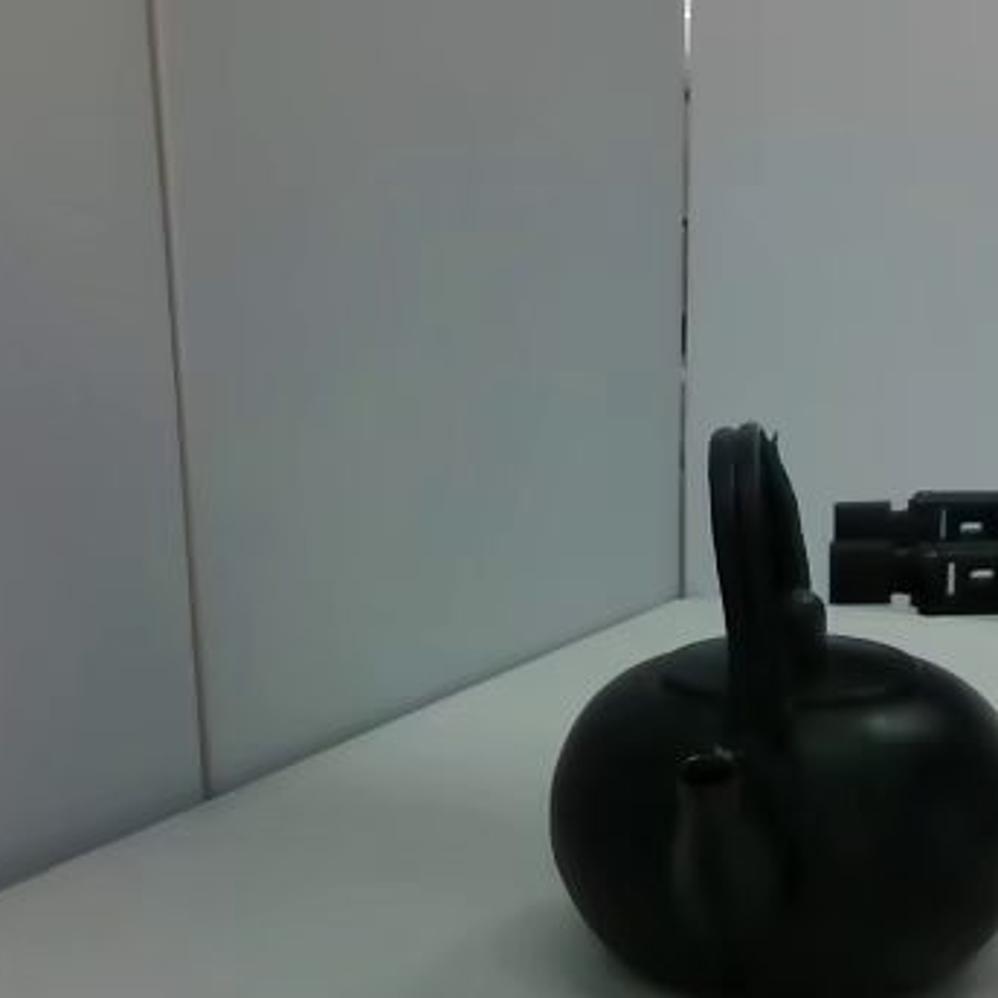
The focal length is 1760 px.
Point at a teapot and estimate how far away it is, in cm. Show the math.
Pixel: (793, 825)
Edge pixels: (579, 912), (901, 649)
Size in pixels = √((901 - 579)² + (912 - 649)²) = 416 px
True size ≈ 11.5 cm
Distance = focal length · true size / size in pixels = 1760 · 11.5 / 416 = 48.7 cm
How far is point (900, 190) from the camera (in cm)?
88.5
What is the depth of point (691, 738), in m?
0.469
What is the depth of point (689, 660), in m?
0.503
